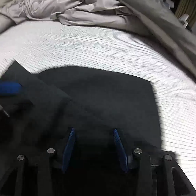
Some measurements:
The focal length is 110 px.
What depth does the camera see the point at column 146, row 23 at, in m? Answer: Approximately 0.307 m.
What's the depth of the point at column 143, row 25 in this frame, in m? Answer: That's 0.339 m.
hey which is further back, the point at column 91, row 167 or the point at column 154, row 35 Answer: The point at column 154, row 35, I'd say.
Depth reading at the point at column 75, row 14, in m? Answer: The point at column 75, row 14 sits about 0.357 m away.
